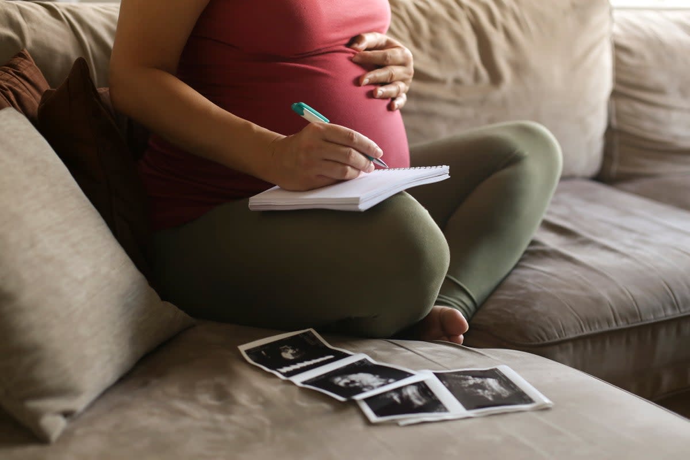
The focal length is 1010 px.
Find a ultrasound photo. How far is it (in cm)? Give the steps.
Position in the image: (356, 379)
Edges: (303, 384), (413, 373)
Size in the image = √((413 − 303)² + (384 − 373)²) = 111 px
Actual size ≈ 10.4 cm
Depth = focal length × actual size ÷ size in the image = 1010 × 10.4 ÷ 111 = 94.6 cm
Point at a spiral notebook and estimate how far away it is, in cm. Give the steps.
Position in the image: (349, 190)
Edges: (249, 208), (448, 173)
Size in the image = √((448 − 249)² + (208 − 173)²) = 202 px
Actual size ≈ 20.2 cm
Depth = focal length × actual size ÷ size in the image = 1010 × 20.2 ÷ 202 = 101.0 cm
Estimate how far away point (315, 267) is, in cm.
101.6
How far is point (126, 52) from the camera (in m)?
1.073
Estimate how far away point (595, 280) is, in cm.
122.4
